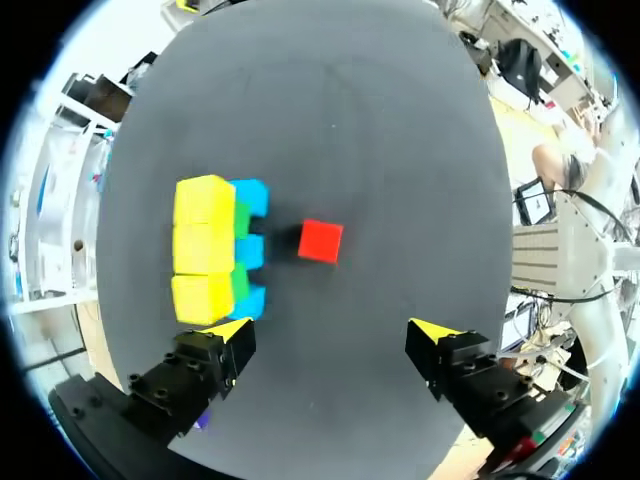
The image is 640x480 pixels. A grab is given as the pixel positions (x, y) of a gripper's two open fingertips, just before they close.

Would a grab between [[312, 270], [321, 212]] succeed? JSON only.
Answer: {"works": true}

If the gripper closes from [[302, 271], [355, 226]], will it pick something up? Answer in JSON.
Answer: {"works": true}

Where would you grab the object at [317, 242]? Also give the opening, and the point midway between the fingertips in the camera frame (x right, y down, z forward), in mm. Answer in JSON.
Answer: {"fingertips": [[293, 235], [350, 248]], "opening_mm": 52, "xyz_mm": [-7, -2, 187]}

